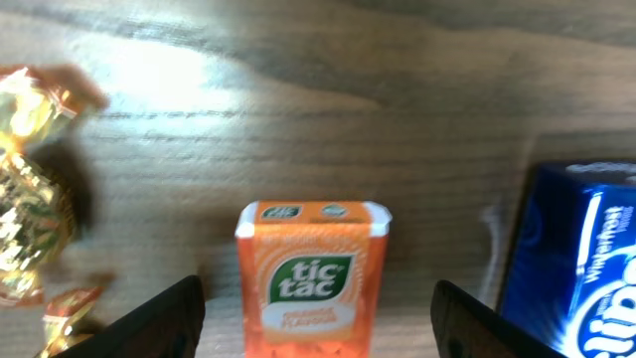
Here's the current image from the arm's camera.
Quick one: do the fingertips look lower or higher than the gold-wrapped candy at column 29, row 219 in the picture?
lower
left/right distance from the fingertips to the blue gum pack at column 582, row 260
69 millimetres to the right
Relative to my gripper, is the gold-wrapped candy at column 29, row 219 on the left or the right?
left
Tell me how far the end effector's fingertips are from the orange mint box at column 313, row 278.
16 millimetres
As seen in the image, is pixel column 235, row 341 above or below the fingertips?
below
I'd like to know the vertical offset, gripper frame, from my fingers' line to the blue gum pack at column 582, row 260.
20 millimetres up
